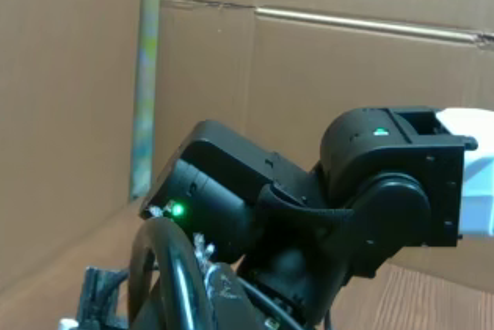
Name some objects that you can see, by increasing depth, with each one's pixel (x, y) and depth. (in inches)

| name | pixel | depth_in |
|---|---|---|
| brown cardboard panel | [303, 76] | 37.7 |
| brown cardboard panel | [204, 54] | 40.9 |

